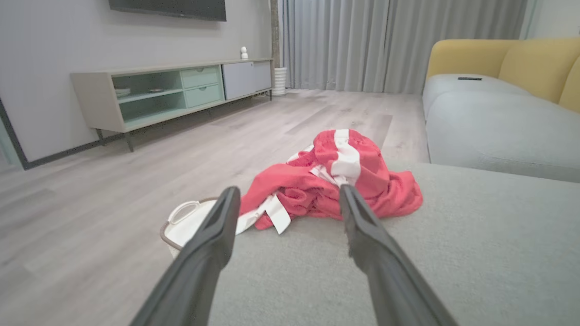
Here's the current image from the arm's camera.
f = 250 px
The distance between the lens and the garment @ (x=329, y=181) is 0.34 m.
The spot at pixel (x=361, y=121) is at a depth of 2.27 m.
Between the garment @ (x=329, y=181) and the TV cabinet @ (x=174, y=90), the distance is 1.93 m.
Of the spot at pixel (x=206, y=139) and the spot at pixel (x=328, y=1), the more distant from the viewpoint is the spot at pixel (x=328, y=1).
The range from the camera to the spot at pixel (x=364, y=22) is 3.55 m.
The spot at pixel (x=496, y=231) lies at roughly 0.31 m from the camera.
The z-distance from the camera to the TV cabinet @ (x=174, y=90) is 1.93 m.
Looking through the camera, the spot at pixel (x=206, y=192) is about 1.18 m away.
